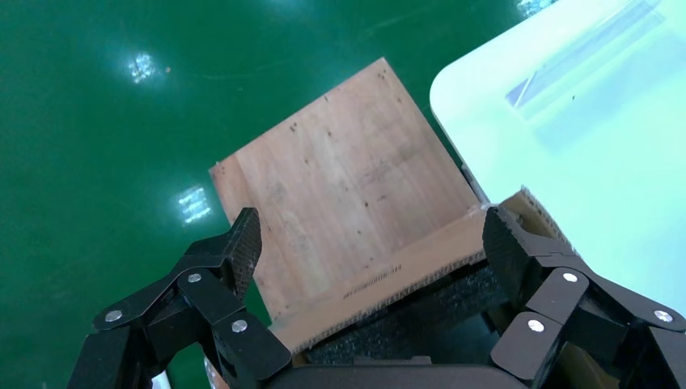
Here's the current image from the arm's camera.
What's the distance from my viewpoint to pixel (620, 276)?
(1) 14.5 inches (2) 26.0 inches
1
